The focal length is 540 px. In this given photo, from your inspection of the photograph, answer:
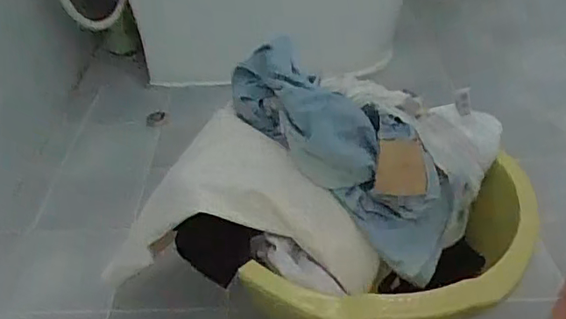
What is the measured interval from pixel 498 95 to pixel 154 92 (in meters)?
0.836

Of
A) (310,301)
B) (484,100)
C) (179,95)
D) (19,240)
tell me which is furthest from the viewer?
(484,100)

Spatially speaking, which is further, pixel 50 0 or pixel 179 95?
pixel 179 95

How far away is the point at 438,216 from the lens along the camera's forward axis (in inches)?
25.04

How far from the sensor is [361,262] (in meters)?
0.590

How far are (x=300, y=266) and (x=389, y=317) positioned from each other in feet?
0.395

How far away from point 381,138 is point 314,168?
3.17 inches

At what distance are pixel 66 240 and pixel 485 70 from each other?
3.473 feet

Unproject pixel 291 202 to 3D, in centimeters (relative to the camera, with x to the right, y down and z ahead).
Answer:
(0.9, 4.7, 58.5)

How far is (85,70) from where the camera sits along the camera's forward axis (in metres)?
1.083

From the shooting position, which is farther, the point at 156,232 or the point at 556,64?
the point at 556,64

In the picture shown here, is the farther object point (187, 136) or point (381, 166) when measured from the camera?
point (187, 136)

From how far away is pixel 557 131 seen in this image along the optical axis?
4.205 ft

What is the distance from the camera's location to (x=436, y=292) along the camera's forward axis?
0.491 meters

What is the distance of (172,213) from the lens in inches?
22.41

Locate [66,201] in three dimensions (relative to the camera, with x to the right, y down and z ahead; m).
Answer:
(-0.406, 0.078, 1.021)

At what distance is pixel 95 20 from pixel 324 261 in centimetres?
81.5

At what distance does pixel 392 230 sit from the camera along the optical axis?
24.20 inches

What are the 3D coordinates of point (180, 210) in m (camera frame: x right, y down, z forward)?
(-0.105, 0.053, 0.562)

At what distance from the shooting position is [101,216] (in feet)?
3.426

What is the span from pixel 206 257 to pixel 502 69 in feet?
3.673

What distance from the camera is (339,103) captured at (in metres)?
0.597

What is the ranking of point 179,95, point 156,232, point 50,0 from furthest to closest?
point 179,95
point 50,0
point 156,232
